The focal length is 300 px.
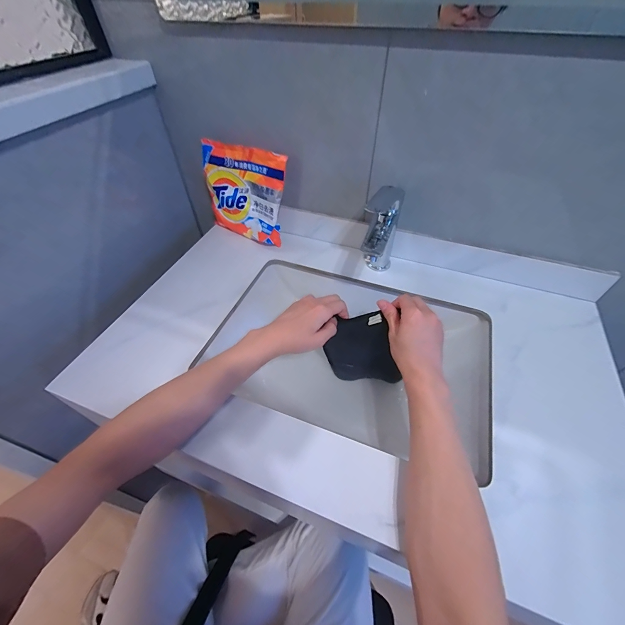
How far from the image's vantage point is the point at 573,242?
0.512 meters

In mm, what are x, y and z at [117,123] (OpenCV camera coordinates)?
(-342, -331, 529)

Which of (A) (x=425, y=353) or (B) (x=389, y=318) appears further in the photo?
(B) (x=389, y=318)

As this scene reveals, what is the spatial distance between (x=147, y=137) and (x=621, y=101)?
2.454 feet

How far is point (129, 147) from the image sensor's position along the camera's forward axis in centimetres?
57.4

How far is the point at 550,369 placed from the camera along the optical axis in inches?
17.70

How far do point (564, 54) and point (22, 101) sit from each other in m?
0.693

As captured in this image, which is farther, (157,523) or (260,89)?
(157,523)

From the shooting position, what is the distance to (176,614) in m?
0.485

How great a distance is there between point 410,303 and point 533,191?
0.932ft

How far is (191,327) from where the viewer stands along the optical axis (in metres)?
0.531

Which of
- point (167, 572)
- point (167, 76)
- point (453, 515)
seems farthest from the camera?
point (167, 76)

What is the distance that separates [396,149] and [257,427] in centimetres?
49.0

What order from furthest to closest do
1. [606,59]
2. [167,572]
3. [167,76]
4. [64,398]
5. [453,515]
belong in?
[167,76] > [167,572] > [64,398] > [606,59] > [453,515]

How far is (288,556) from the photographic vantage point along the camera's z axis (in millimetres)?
546

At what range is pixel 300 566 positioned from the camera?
53.5 cm

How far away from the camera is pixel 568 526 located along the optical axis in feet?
1.120

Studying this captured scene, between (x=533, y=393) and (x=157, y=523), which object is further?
(x=157, y=523)

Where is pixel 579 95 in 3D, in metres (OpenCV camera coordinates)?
(0.342, -0.278, 0.387)

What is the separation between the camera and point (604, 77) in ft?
1.207

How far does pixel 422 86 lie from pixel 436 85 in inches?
0.72

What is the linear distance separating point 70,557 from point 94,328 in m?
0.850

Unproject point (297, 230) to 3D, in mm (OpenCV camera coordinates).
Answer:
(-34, -186, 683)
